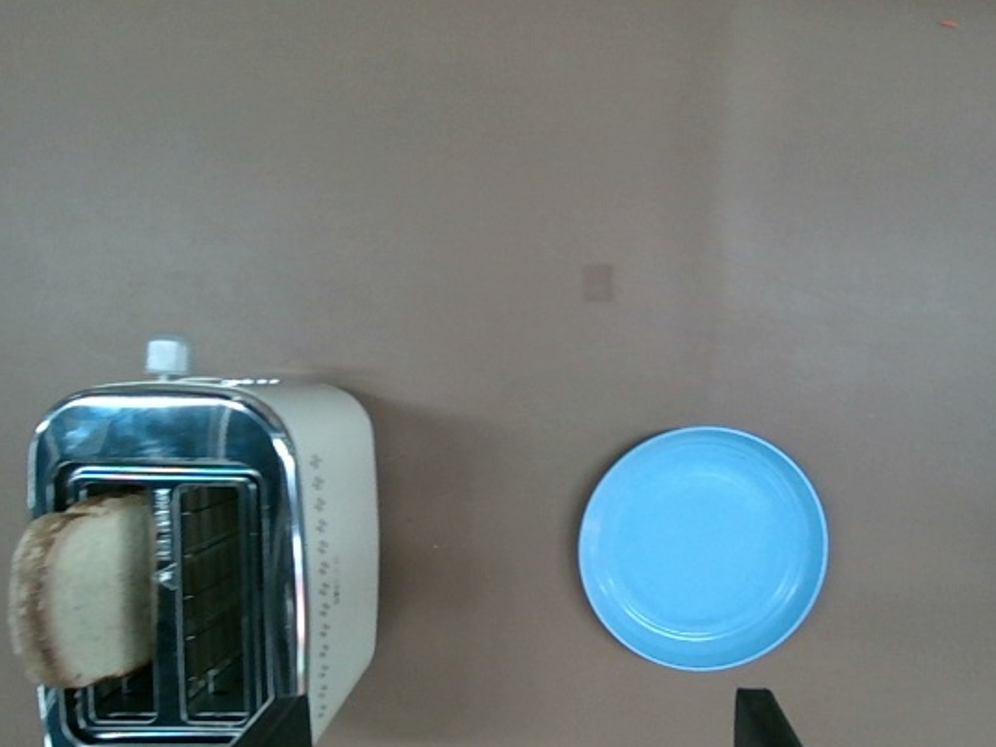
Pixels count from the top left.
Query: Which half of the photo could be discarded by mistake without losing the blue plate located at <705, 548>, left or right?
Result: left
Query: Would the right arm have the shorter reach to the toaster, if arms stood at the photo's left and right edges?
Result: no
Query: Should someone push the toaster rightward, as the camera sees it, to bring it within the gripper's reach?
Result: yes
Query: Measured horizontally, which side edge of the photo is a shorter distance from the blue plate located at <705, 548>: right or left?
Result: right
